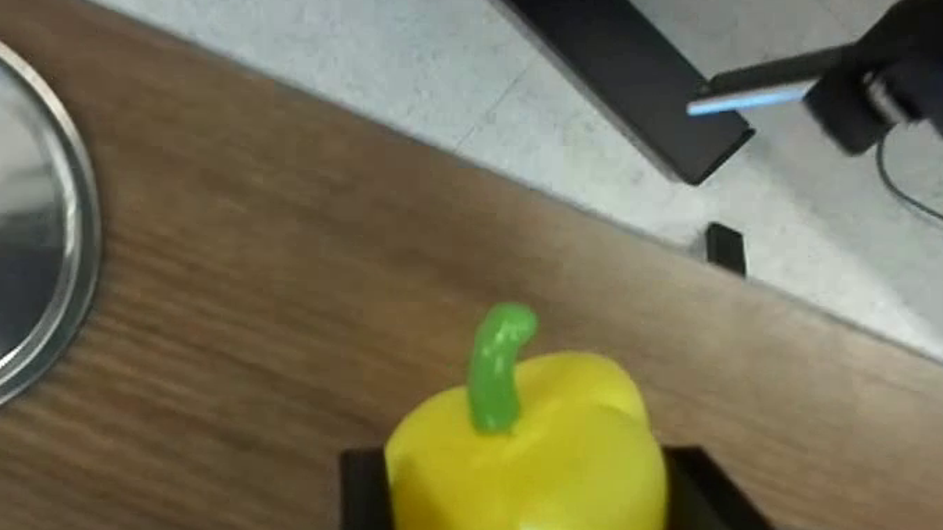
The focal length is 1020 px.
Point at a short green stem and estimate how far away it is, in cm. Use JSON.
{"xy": [508, 327], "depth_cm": 15.8}
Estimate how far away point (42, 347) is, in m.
0.249
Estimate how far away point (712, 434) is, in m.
0.265
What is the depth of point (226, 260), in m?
0.250
